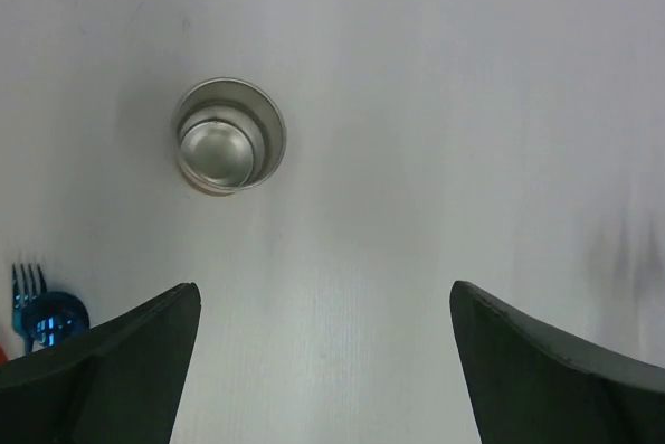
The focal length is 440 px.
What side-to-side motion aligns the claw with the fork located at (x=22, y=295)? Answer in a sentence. The lateral move that lines the hand up with the fork located at (x=22, y=295) is 22.1 cm left.
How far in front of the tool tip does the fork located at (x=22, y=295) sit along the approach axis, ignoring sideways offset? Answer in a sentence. The approach depth from the fingertips to the fork located at (x=22, y=295) is about 8.7 cm.
